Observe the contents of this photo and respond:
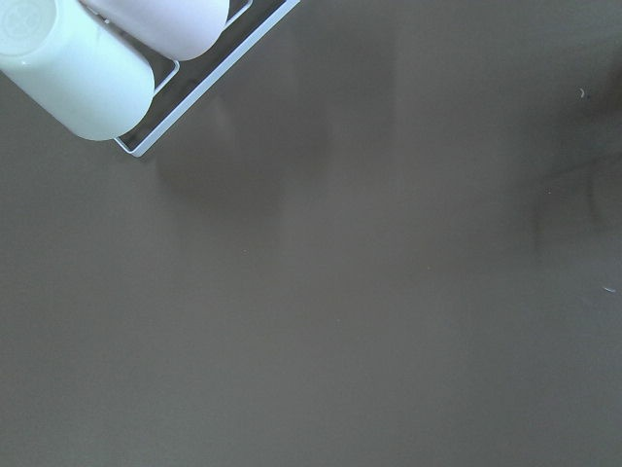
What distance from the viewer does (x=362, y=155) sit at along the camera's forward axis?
388mm

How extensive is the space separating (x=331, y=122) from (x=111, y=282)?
23.9 centimetres

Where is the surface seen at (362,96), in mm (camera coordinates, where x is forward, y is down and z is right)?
(392, -121, 45)

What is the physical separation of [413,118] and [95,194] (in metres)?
0.288

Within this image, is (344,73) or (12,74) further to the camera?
(344,73)

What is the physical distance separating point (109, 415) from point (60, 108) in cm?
26.0

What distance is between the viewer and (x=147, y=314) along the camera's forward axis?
393 mm

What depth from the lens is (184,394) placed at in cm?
38.6

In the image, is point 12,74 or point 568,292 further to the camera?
point 568,292

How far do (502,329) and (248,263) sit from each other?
218mm

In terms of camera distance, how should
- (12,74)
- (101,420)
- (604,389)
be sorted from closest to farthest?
(12,74), (604,389), (101,420)

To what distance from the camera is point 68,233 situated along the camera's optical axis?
40.4 cm

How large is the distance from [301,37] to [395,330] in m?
0.267

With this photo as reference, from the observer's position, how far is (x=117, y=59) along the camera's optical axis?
0.282 m

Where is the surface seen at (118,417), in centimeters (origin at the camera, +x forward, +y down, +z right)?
(38.9, 15.7, -16.7)

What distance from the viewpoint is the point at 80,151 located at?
0.408 metres

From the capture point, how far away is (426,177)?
1.256 feet

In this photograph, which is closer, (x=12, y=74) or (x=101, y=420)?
(x=12, y=74)

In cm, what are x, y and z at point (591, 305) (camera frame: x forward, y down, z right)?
(36.5, 5.6, 22.7)

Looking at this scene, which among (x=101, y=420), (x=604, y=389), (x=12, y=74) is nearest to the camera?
(x=12, y=74)

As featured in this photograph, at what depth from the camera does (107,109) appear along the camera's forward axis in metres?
0.291

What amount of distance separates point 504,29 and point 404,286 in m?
0.236

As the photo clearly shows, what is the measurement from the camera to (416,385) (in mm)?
371
